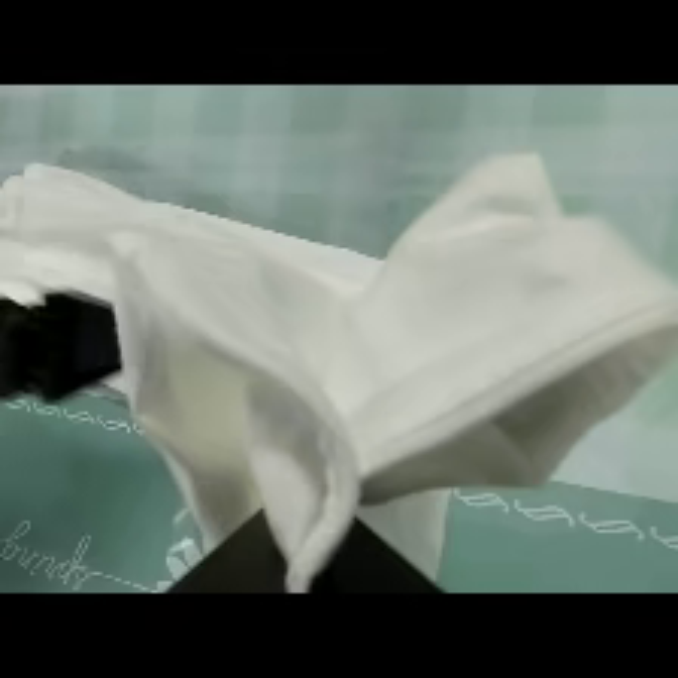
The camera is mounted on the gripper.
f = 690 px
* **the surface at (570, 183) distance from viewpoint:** 39 centimetres
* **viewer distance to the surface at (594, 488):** 38 centimetres
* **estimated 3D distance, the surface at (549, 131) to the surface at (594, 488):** 20 centimetres
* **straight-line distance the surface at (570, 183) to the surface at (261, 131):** 21 centimetres
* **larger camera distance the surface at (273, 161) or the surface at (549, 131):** the surface at (273, 161)
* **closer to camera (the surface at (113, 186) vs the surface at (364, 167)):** the surface at (364, 167)
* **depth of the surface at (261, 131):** 49 centimetres
